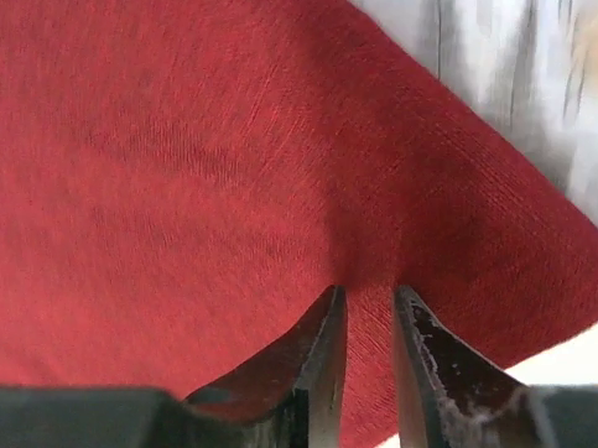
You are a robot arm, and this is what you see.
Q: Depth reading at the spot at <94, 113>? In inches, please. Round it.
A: 6 inches
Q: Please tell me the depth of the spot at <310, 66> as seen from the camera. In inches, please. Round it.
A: 5 inches
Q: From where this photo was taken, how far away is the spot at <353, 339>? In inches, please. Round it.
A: 6 inches
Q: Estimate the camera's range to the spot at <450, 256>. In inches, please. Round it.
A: 5 inches
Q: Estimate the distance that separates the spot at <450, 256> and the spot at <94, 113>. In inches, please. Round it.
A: 4 inches
